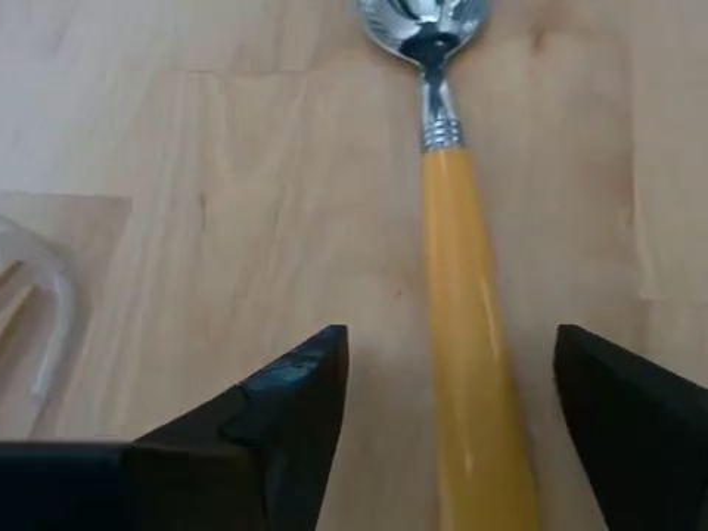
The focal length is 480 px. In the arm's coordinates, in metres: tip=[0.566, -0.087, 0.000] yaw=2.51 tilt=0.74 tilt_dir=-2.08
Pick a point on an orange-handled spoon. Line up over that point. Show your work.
Orange-handled spoon: at (462, 295)
Where the gripper would land: (448, 354)
Gap right in the picture ≈ 0.004 m
Gap up in the picture ≈ 0.010 m
Picture right, in the arm's axes = (cos(yaw), sin(yaw)) = (cos(2.51), sin(2.51)) = (-0.807, 0.590)
Picture up, in the arm's axes = (-sin(yaw), cos(yaw)) = (-0.590, -0.807)
Move = gap right × picture right + gap up × picture up = 0.004 × (-0.807, 0.590) + 0.010 × (-0.590, -0.807) = (-0.009, -0.006) m
New position = tip + move = (0.566, -0.087) + (-0.009, -0.006) = (0.557, -0.093) m
Length of the move = √((-0.009)² + (-0.006)²) = 0.011 m
Lined up before the move (within 0.02 m)? 0.011 < 0.02, so yes
